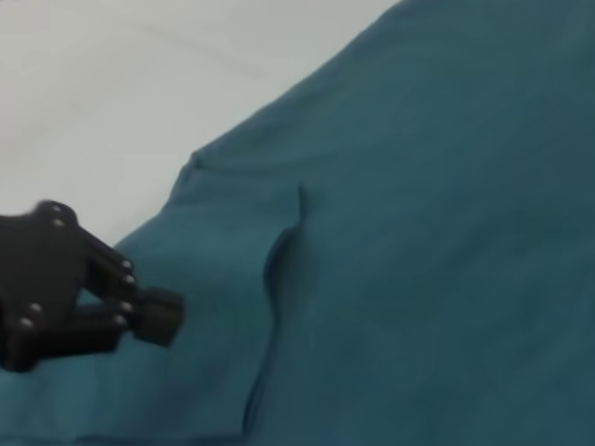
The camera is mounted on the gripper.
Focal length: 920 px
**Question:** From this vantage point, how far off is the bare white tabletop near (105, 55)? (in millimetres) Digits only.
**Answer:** 751

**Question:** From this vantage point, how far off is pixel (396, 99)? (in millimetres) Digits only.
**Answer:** 601

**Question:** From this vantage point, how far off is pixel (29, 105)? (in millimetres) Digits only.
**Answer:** 726

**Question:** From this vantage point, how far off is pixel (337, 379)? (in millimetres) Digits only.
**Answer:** 447

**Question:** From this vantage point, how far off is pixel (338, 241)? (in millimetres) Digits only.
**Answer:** 519

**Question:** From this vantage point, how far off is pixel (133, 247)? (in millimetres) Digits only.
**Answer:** 560

